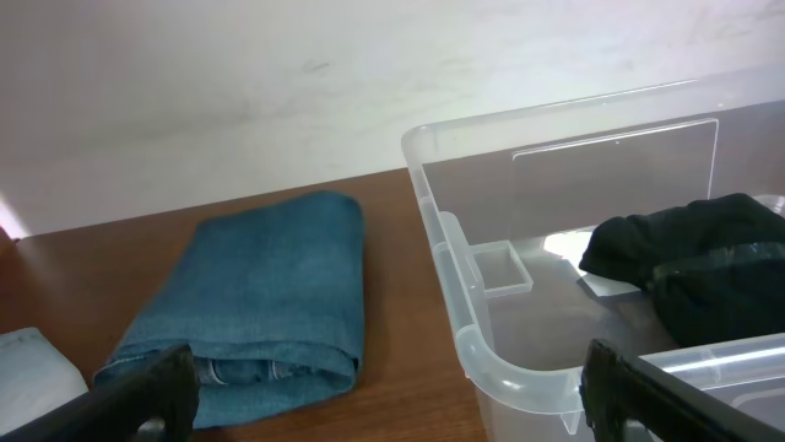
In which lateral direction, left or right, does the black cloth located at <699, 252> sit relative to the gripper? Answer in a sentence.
To grasp the black cloth located at <699, 252>, the jaws have to slide right.

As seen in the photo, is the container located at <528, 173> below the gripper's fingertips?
No.

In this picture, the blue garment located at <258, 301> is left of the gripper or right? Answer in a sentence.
The blue garment located at <258, 301> lies to the gripper's left.

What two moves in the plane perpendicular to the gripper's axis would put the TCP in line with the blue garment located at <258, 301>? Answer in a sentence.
To center the blue garment located at <258, 301> on the tool axis, the gripper moves 4.2 inches left and 4.9 inches down.

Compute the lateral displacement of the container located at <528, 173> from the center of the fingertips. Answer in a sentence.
The side offset from the fingertips to the container located at <528, 173> works out to 5.0 inches right.

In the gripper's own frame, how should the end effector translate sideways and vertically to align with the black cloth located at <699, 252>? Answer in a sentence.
The alignment correction needed for the black cloth located at <699, 252> in the tool frame is 8.9 inches right and 3.0 inches down.

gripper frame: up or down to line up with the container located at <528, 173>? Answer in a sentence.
For pointing at the container located at <528, 173>, the required vertical shift in the tool frame is down.

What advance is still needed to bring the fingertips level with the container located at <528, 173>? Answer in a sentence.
For the fingertips to be even with the container located at <528, 173>, the arm must advance 11.2 inches.

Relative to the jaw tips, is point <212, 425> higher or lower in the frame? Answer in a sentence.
Point <212, 425> is lower in the frame.

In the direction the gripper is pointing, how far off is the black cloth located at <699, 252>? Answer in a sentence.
The along-axis distance from the fingertips to the black cloth located at <699, 252> works out to 7.1 inches.

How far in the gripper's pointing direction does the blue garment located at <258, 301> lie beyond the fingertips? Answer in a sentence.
The forward distance from the fingertips along the gripper's pointing direction to the blue garment located at <258, 301> is 7.3 inches.

